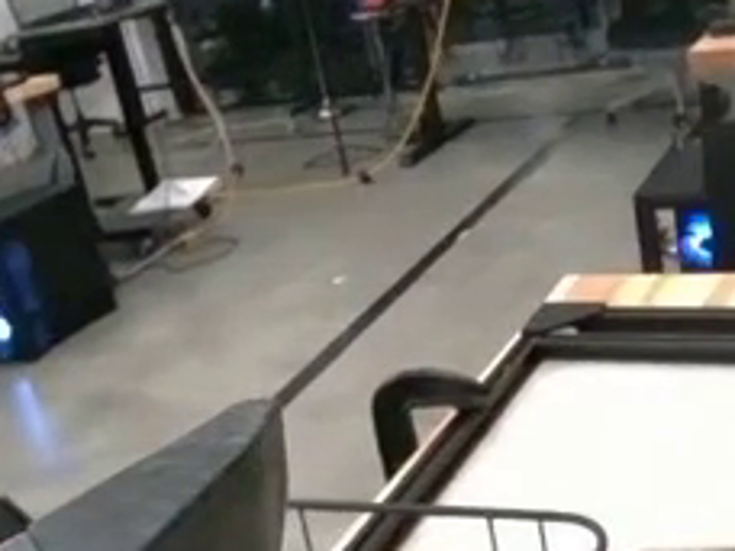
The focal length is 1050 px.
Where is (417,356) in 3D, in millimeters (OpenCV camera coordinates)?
(143, 220, 2863)

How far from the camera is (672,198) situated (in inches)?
88.44

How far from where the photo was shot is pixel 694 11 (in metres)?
4.178

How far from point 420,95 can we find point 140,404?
8.182 ft

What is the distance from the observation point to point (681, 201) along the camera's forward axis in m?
2.221

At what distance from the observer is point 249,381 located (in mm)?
2947

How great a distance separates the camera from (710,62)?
1.956m

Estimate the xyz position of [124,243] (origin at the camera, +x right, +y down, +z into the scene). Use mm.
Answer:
(-978, -131, 4348)

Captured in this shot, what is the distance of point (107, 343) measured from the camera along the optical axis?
3459mm

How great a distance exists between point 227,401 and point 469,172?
1.897 metres

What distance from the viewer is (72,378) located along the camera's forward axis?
326.2 cm

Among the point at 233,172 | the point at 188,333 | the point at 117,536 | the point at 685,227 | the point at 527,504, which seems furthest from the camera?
the point at 233,172

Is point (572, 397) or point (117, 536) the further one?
point (572, 397)

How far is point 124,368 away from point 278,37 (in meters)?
2.556

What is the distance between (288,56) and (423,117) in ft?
2.926

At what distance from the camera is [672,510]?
0.666 meters

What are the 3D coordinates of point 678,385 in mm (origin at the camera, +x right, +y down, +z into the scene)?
(249, 87, 815)

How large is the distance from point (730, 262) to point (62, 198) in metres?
2.345

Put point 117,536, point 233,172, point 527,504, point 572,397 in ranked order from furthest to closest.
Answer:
point 233,172 → point 572,397 → point 527,504 → point 117,536

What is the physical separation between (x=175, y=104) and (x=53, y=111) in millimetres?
2021

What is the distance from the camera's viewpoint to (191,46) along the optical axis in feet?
18.074
